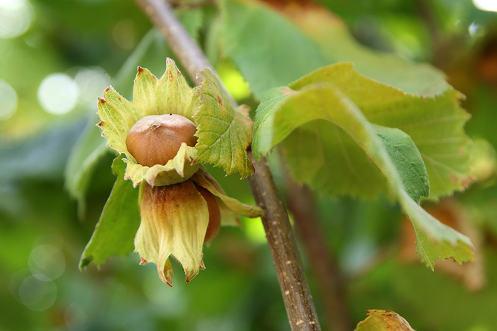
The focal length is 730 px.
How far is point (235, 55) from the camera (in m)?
0.258
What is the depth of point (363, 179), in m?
0.223
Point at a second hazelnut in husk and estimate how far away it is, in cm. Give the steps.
Position in the image: (159, 138)
Endpoints: (127, 149), (195, 125)
Size in the image = √((195 − 127)² + (149 − 125)²) = 72 px
Real size ≈ 1.7 cm
Distance = focal length × real size ÷ size in the image = 730 × 1.7 ÷ 72 = 17.2 cm
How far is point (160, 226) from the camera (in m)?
0.175
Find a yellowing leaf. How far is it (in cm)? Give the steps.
Position in the image: (383, 321)
Endpoints: (360, 321), (408, 323)
Size in the image = √((408 − 360)² + (323 − 321)²) = 48 px
Real size ≈ 1.2 cm
Distance = focal length × real size ÷ size in the image = 730 × 1.2 ÷ 48 = 18.2 cm
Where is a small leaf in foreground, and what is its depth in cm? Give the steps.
Position in the image: (114, 222)
Endpoints: (100, 264), (122, 156)
Size in the image = √((122 − 100)² + (264 − 156)²) = 110 px
Real size ≈ 3.0 cm
Distance = focal length × real size ÷ size in the image = 730 × 3.0 ÷ 110 = 19.9 cm
